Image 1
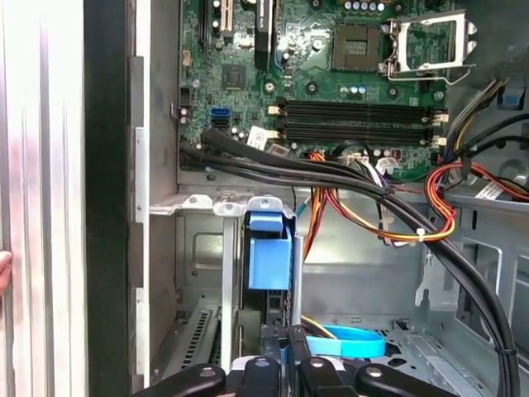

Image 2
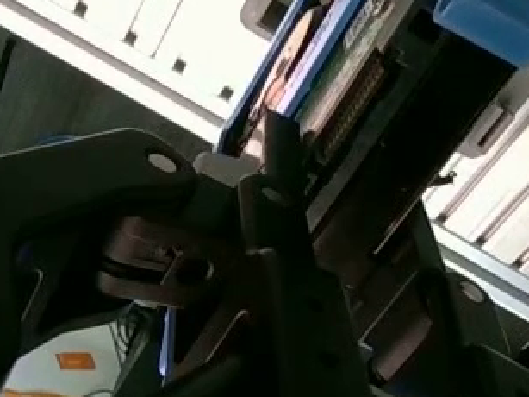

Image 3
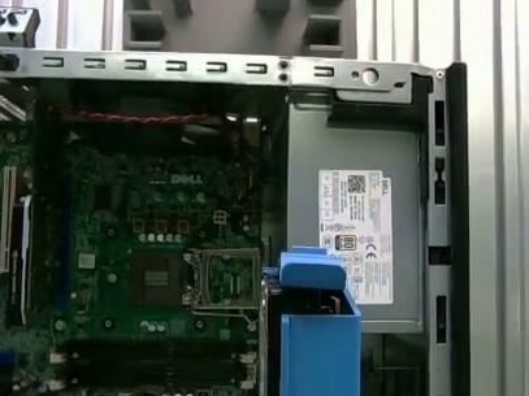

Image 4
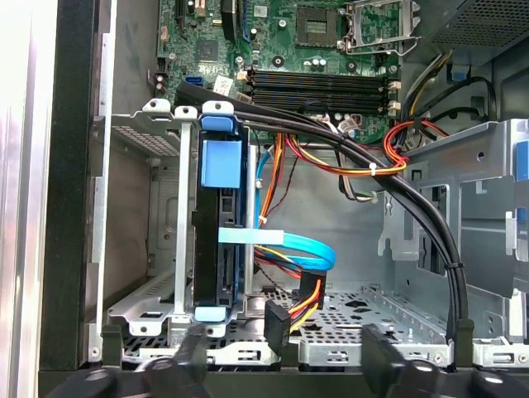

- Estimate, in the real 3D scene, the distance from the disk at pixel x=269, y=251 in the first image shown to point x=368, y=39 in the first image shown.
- Best guess: 0.233 m.
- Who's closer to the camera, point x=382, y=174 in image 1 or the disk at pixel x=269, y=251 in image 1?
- The disk at pixel x=269, y=251 in image 1 is closer.
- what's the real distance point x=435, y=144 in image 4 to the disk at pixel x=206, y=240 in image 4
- About 0.194 m, straight-line.
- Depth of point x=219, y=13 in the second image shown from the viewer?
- That's 0.488 m.
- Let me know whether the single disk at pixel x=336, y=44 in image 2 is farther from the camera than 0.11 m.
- Yes
